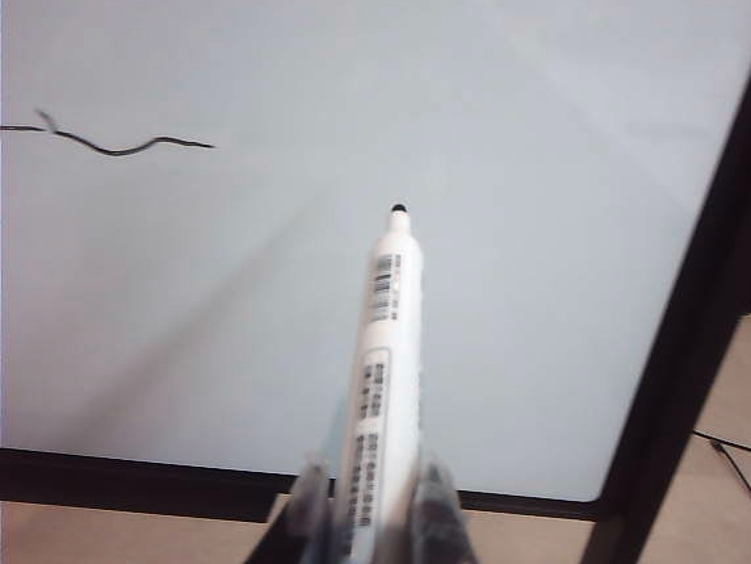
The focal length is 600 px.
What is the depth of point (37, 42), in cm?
28.7
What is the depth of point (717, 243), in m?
0.316
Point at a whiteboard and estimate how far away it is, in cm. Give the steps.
Location: (525, 105)
Edges: (12, 216), (696, 216)
Size in the image = 696 - 12 = 684 px
True size ≈ 36.9 cm
Distance from the camera = focal length · true size / size in the image = 600 · 36.9 / 684 = 32.4 cm
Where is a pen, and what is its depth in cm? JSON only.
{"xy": [382, 368], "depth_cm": 10.5}
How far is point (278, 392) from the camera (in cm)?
37.6
